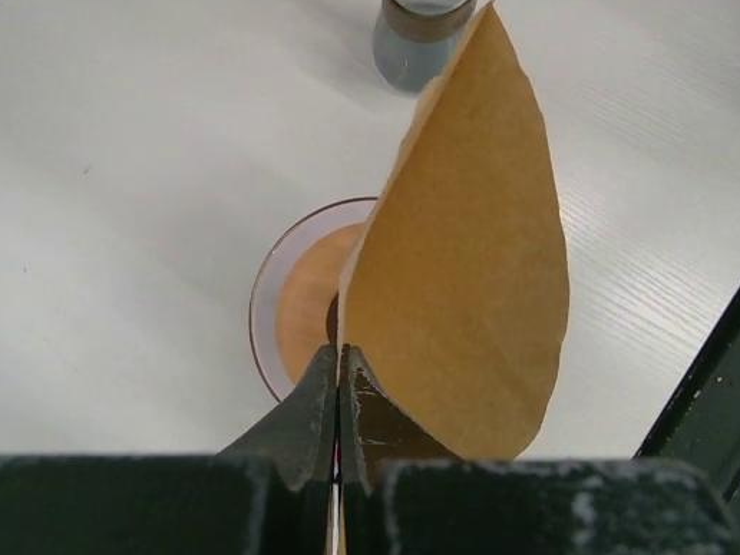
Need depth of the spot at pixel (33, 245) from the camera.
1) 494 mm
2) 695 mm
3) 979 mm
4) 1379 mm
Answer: 1
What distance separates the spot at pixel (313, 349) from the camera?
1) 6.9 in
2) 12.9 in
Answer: 2
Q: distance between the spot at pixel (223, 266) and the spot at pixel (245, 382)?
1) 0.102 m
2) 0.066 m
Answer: 1
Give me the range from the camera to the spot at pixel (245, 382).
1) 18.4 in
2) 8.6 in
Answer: 1
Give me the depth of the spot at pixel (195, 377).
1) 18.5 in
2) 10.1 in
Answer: 1
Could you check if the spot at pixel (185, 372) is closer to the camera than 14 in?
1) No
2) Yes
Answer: 1
